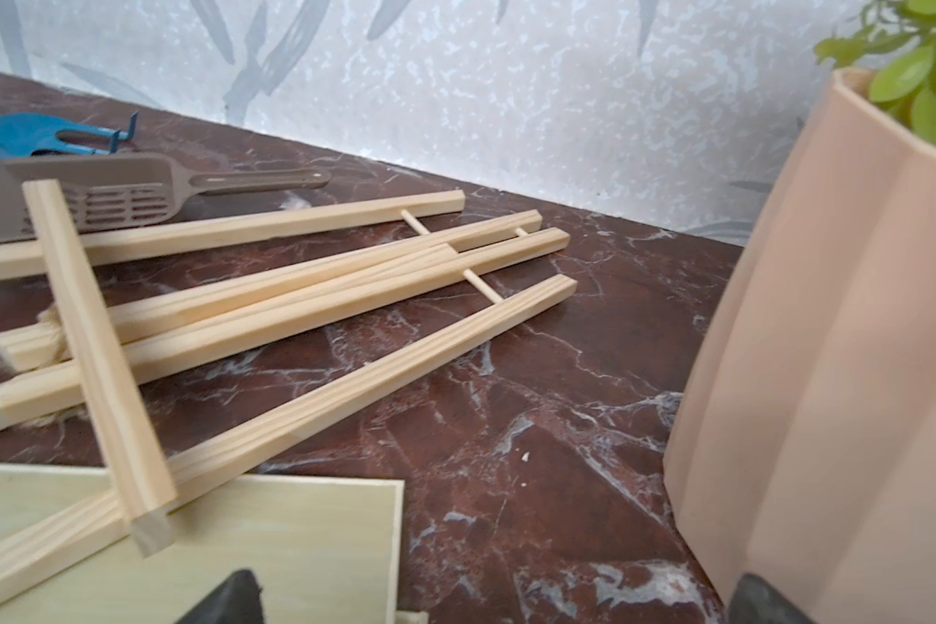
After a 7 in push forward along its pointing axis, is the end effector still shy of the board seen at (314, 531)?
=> no
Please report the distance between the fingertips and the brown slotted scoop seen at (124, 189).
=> It's 0.377 m.
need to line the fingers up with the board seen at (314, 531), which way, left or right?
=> Left, as far as I can tell.
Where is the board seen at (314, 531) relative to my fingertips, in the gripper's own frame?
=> It's 0.073 m left, 0.066 m down and 0.072 m forward in the gripper's frame.
